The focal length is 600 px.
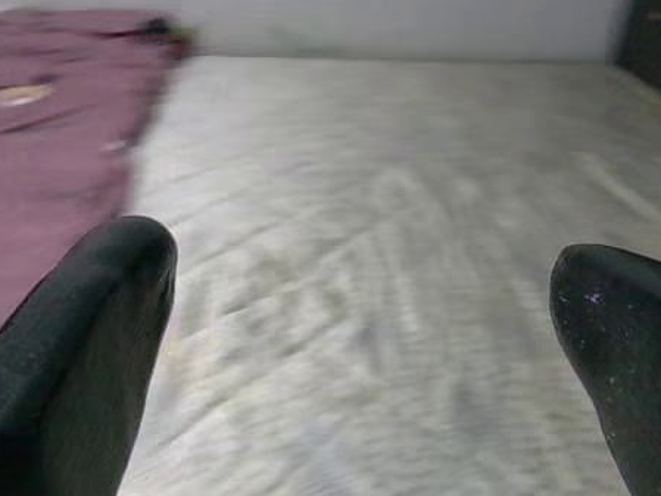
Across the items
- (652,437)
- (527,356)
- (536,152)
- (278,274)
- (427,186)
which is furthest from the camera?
(536,152)

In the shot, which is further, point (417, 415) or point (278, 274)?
point (278, 274)

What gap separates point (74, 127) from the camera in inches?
36.47

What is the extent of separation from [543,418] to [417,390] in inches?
4.53

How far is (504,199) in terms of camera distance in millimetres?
872

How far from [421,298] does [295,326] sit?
149 millimetres

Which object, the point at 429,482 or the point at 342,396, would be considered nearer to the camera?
the point at 429,482

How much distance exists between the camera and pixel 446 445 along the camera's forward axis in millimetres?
519

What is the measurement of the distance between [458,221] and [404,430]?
36.4 cm

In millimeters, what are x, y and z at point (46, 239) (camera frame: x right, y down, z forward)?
(-332, -10, 695)

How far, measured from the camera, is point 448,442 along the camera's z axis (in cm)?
52.0

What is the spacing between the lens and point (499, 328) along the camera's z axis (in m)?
0.644

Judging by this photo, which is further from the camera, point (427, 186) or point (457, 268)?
point (427, 186)

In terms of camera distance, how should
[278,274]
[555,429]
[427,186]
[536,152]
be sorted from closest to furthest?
[555,429], [278,274], [427,186], [536,152]

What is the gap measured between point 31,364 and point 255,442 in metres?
0.477

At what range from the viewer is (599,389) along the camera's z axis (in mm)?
88

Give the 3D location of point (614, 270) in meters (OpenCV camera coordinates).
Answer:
(0.040, 0.003, 0.085)

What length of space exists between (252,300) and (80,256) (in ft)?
1.921

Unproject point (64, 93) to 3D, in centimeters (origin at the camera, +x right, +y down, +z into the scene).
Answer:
(-46.3, -26.8, 102.2)

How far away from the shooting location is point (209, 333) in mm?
616

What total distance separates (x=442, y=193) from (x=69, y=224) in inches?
19.95

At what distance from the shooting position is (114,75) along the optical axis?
1092mm

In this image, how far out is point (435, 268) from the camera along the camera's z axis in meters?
0.724
